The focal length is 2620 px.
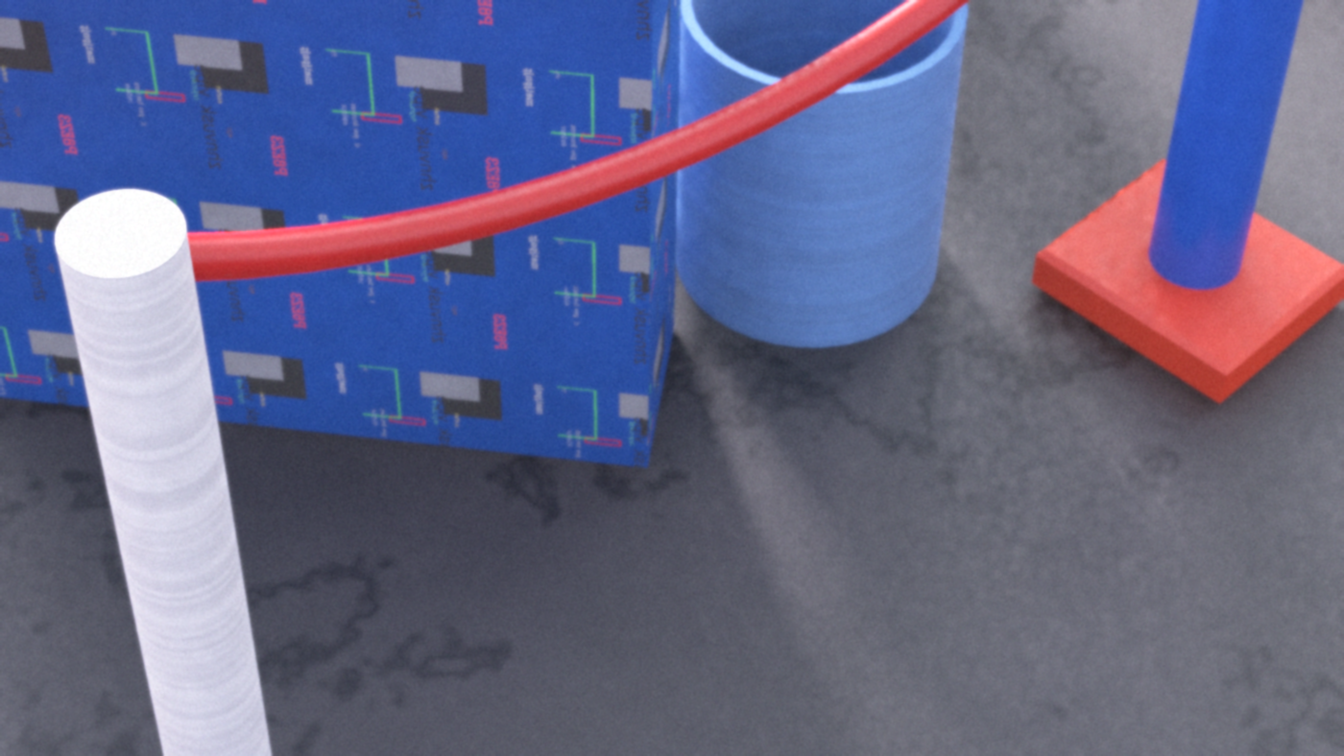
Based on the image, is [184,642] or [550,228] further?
[550,228]

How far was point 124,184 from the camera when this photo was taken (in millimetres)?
654

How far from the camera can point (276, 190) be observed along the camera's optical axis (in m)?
0.648

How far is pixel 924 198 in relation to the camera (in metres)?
0.715

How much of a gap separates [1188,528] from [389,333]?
21.7cm

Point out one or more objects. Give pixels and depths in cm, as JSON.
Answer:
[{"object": "mug", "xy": [818, 180], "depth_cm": 69.2}]

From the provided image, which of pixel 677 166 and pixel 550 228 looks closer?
pixel 677 166

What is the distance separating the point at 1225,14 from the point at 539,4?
18.7cm

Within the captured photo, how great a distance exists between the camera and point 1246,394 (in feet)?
2.384

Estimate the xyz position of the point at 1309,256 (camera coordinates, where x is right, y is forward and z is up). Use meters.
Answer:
(0.181, 0.744, 0.035)

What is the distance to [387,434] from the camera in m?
0.708

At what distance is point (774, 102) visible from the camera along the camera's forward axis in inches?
20.78

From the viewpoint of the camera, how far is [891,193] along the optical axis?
702 millimetres

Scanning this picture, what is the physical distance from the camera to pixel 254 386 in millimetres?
701

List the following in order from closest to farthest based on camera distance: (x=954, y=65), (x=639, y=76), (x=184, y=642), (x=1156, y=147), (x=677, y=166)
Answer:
(x=184, y=642)
(x=677, y=166)
(x=639, y=76)
(x=954, y=65)
(x=1156, y=147)

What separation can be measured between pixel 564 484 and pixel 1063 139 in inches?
8.13

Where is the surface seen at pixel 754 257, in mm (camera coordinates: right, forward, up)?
(23, 718, 33)

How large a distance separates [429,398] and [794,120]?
4.78 inches
